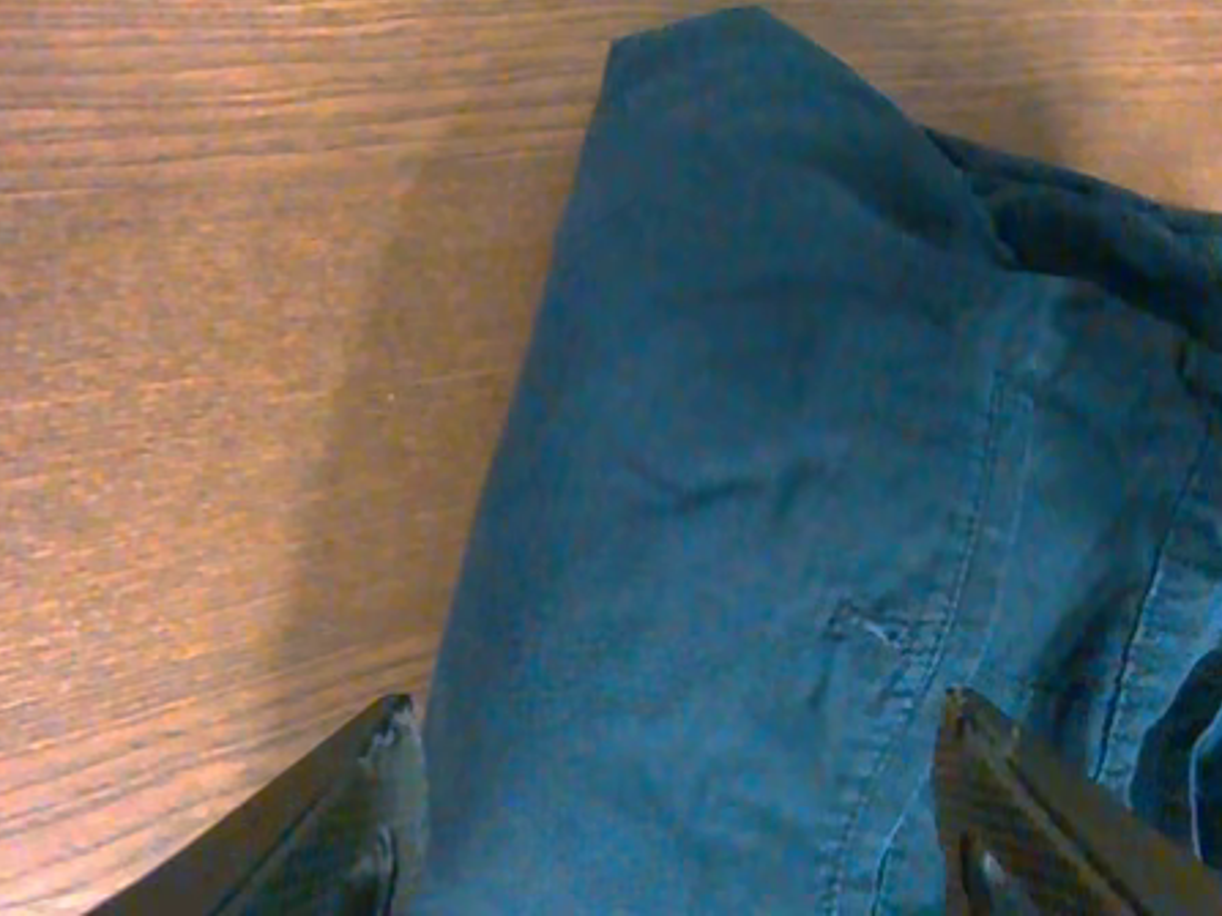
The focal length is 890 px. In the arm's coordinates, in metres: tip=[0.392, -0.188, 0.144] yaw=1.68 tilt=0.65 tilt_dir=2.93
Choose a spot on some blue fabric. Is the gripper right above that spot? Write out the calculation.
Blue fabric: at (906, 463)
Where the gripper would land: (554, 637)
Error right in the picture ≈ 0.098 m
Error up in the picture ≈ 0.049 m
Picture right, in the arm's axes = (cos(yaw), sin(yaw)) = (cos(1.68), sin(1.68)) = (-0.109, 0.994)
Picture up, in the arm's axes = (-sin(yaw), cos(yaw)) = (-0.994, -0.109)
Move = error right × picture right + error up × picture up = 0.098 × (-0.109, 0.994) + 0.049 × (-0.994, -0.109) = (-0.059, 0.092) m
New position = tip + move = (0.392, -0.188) + (-0.059, 0.092) = (0.333, -0.096) m
Length of the move = √((-0.059)² + 0.092²) = 0.109 m
Lined up (within 0.02 m)? 0.109 ≥ 0.02, so no
